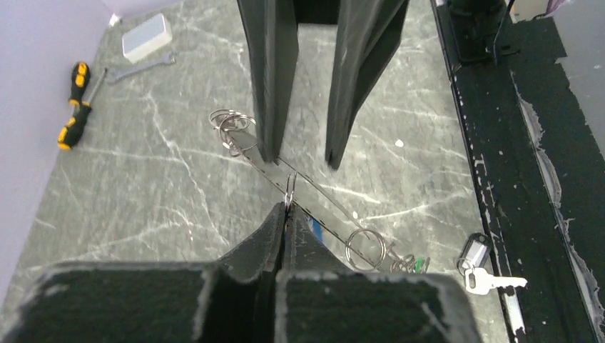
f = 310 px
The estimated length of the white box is 0.11 m.
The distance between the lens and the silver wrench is 0.64 m.
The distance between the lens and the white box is 0.63 m.
